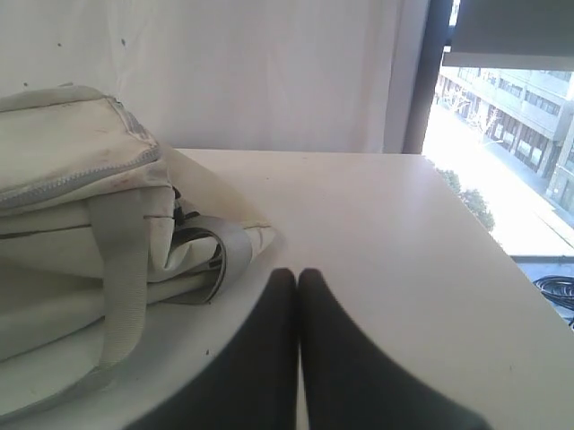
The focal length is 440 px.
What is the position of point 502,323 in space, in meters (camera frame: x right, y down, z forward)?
(0.199, 0.118, 0.410)

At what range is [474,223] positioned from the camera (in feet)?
1.92

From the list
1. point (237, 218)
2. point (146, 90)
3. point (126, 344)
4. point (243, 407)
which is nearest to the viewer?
point (243, 407)

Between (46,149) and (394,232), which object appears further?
(394,232)

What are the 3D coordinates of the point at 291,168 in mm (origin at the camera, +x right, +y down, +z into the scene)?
(8, -43, 718)

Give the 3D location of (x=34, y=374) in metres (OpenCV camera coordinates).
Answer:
(-0.186, 0.133, 0.331)

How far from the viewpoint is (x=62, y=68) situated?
0.72 m

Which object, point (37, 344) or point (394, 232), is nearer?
point (37, 344)

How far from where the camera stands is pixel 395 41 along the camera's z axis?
76.0 centimetres

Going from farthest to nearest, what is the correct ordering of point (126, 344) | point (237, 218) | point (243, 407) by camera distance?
point (237, 218) → point (126, 344) → point (243, 407)

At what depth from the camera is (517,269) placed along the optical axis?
1.617 feet

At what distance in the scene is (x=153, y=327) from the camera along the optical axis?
0.38 m

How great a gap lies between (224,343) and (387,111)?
1.951ft

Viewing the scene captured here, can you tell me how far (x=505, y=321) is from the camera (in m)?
0.41

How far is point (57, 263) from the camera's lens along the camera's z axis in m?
0.37

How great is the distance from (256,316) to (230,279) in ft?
1.13

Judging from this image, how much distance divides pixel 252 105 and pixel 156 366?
52.9 cm

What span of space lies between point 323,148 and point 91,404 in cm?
61.2

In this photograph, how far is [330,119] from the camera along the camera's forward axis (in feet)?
2.66

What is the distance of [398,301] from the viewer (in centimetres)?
42.9

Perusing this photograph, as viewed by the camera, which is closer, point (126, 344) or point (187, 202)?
point (126, 344)

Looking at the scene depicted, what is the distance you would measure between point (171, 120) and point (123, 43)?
5.67 inches

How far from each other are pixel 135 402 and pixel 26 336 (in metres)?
0.11
